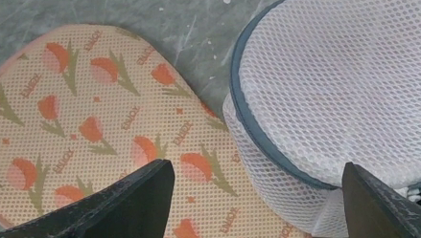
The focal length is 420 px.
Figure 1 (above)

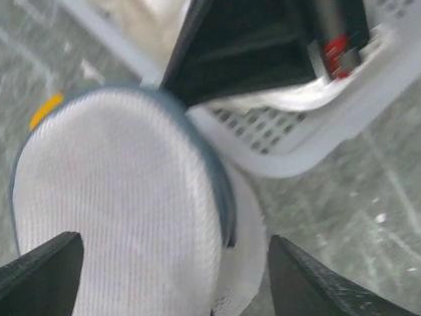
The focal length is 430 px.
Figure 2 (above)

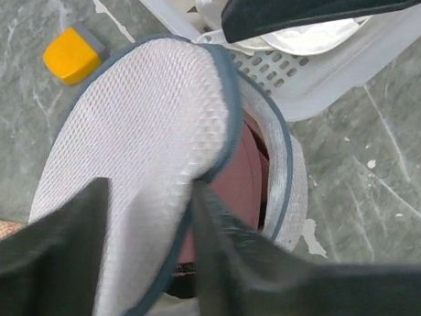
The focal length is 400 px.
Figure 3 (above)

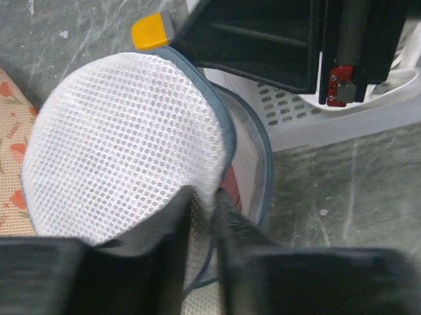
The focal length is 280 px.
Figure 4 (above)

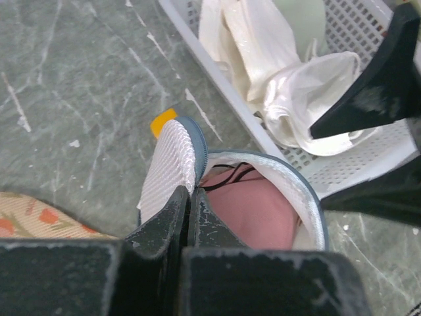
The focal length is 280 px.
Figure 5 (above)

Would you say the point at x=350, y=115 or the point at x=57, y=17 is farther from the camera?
the point at x=57, y=17
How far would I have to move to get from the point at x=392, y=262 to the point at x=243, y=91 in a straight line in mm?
318 mm
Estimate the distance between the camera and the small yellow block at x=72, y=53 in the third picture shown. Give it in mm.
350 mm
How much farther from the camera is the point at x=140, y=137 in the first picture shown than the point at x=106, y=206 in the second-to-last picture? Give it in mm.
178 mm
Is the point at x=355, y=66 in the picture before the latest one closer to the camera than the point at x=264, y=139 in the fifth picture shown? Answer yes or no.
yes
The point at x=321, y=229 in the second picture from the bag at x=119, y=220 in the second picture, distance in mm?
198 mm
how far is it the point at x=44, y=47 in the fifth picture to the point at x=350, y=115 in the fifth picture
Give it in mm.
435 mm
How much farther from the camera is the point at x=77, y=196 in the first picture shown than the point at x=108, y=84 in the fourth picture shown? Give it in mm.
176 mm
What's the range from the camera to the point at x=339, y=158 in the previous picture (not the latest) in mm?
298 mm
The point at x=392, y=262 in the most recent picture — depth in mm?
398 mm
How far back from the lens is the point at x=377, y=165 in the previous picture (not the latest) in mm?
291 mm
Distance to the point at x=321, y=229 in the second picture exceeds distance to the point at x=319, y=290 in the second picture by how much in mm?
263 mm
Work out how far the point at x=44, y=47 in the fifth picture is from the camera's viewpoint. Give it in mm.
425 mm
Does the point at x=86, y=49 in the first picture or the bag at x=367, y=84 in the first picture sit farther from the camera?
the point at x=86, y=49 in the first picture
